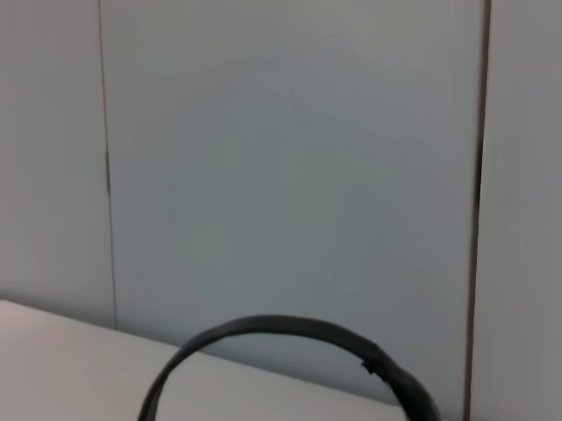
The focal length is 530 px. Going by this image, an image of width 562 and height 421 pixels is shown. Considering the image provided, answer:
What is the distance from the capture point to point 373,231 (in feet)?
1.448

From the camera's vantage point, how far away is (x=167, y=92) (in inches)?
20.97

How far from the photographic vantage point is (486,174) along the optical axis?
0.386 m

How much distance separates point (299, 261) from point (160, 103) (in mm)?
215

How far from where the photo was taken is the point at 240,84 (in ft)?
1.594

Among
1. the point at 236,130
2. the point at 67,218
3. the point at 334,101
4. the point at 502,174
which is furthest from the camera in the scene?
the point at 67,218

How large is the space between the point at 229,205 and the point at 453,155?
0.218 metres

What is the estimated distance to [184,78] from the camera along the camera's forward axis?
51.9 cm

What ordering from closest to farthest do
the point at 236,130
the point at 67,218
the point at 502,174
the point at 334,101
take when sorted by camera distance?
the point at 502,174 < the point at 334,101 < the point at 236,130 < the point at 67,218

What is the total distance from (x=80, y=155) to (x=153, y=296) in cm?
18.2

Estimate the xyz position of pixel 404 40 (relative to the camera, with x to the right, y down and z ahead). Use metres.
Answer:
(0.088, -0.129, 0.402)

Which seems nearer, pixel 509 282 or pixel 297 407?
pixel 509 282

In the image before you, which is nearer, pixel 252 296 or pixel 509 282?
pixel 509 282

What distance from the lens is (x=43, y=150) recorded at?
644 mm

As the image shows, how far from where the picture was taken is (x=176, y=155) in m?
0.540

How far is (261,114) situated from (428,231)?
180 millimetres

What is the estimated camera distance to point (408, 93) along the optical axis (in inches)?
16.03

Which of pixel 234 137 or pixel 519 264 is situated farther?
pixel 234 137

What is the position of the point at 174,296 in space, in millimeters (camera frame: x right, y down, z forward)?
(-121, 91, 574)

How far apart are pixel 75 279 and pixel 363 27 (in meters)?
0.456

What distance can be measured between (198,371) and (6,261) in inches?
14.53

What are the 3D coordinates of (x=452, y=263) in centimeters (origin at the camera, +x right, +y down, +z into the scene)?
(12.8, 4.0, 41.2)

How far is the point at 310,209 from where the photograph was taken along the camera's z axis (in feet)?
1.539
